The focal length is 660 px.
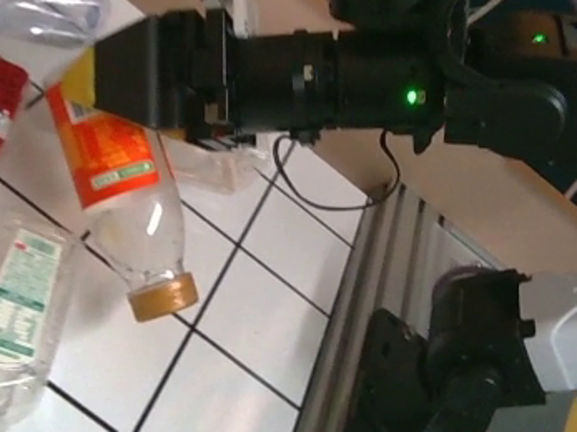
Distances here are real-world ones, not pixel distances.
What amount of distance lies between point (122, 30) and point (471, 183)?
519mm

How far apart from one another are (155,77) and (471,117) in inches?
6.26

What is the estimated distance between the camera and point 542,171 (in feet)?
2.38

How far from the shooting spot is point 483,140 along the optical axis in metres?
0.33

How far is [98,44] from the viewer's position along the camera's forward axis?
33.3cm

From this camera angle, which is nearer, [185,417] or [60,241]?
[60,241]

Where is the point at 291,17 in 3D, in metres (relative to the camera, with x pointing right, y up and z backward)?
(0.003, 0.212, -0.696)

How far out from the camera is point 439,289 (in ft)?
1.63

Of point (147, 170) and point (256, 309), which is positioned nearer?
point (147, 170)

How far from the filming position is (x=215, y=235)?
1.762 feet

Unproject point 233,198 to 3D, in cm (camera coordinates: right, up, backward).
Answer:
(-4.9, 1.6, -57.7)

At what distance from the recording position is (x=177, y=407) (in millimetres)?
423

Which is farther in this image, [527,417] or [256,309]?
[527,417]

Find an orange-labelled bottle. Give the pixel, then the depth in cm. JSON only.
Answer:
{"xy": [118, 181], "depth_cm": 35.3}

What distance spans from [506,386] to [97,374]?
0.26 metres

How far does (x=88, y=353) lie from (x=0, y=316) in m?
0.10

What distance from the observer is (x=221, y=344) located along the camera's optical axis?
0.48 meters

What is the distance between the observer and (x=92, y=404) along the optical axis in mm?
388
